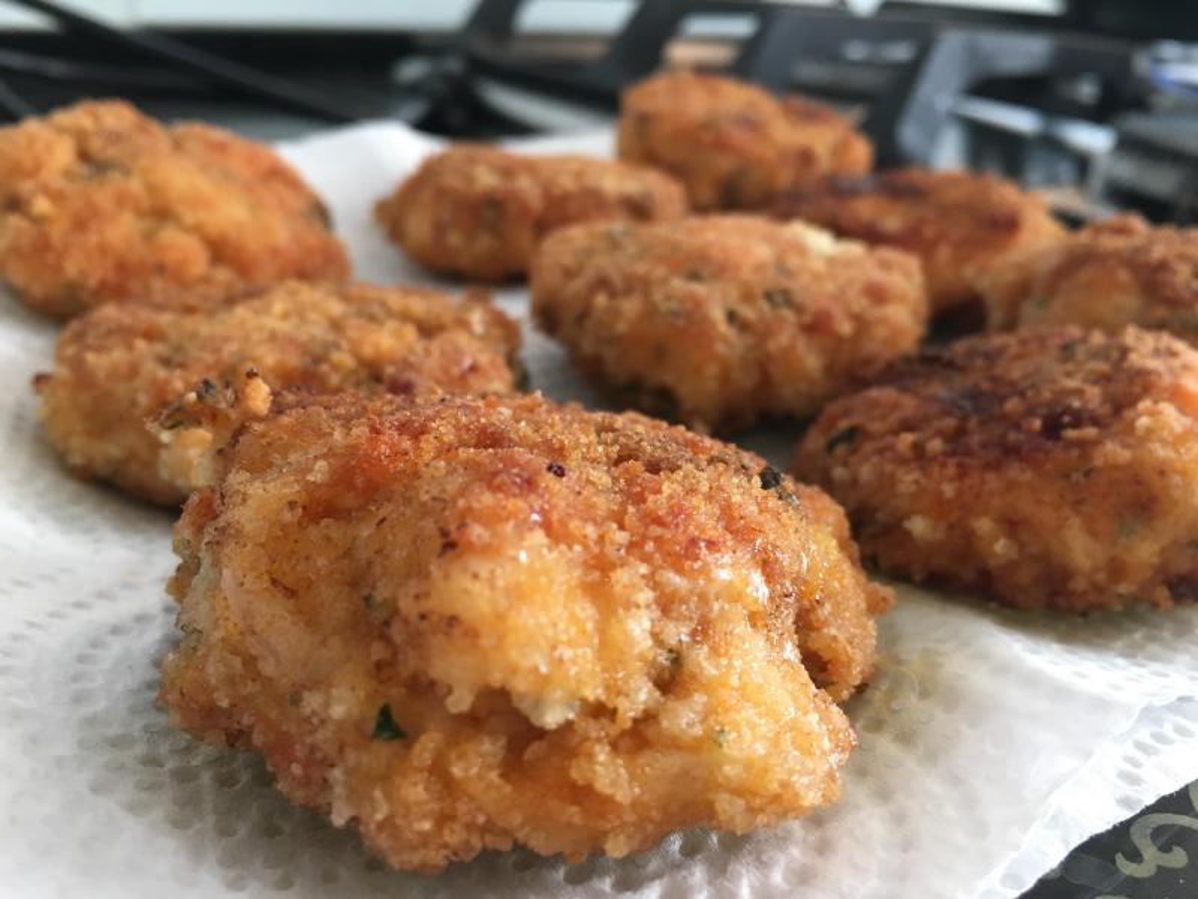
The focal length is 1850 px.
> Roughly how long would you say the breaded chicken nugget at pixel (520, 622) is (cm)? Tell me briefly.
Lengthwise, the breaded chicken nugget at pixel (520, 622) comes in at around 6.0 cm.
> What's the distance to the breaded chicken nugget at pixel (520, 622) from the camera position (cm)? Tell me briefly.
The distance from the camera to the breaded chicken nugget at pixel (520, 622) is 14.9 cm.
